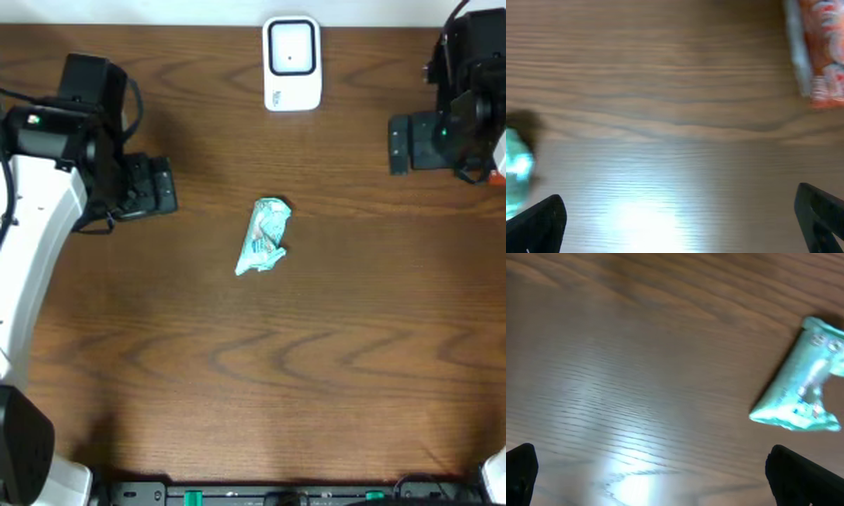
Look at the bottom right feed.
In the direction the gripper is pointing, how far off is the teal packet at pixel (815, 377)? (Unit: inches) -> 5.5 inches
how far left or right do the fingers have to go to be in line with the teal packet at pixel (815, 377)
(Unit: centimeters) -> right by 16.3 centimeters
